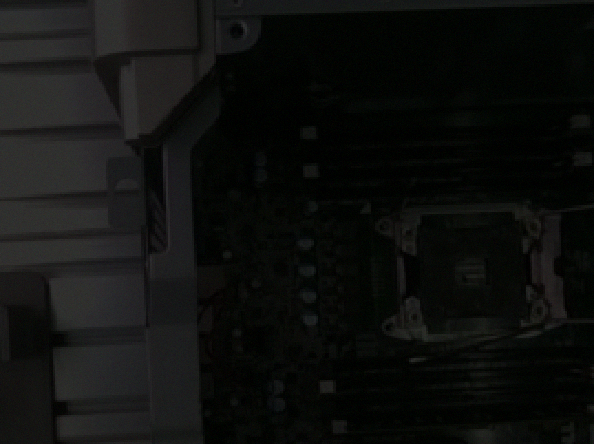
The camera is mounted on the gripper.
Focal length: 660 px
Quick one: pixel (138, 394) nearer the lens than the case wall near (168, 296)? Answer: No.
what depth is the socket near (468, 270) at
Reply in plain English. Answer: Close to 0.375 metres.
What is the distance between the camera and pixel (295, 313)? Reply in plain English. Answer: Maybe 0.361 metres.
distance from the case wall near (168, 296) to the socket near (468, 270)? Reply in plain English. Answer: I'd say 0.210 metres.
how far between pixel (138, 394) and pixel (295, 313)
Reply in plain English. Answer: Close to 0.101 metres.
